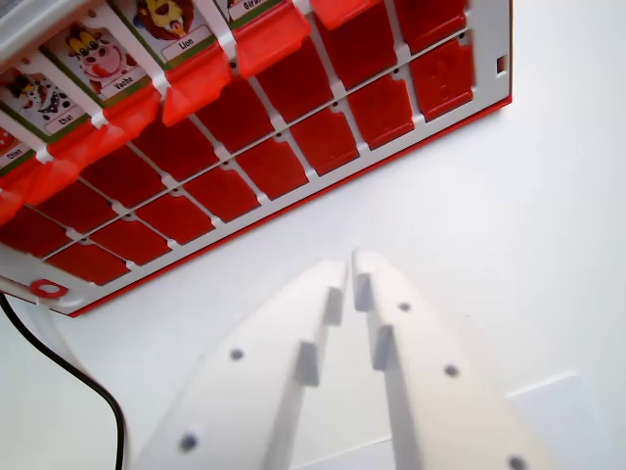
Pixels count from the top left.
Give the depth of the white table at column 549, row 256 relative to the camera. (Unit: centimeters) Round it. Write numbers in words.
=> eighteen centimetres
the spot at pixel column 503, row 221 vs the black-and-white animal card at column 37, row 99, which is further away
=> the spot at pixel column 503, row 221
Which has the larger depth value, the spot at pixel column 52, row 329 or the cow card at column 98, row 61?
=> the spot at pixel column 52, row 329
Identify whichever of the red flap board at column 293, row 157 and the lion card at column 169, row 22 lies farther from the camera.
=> the red flap board
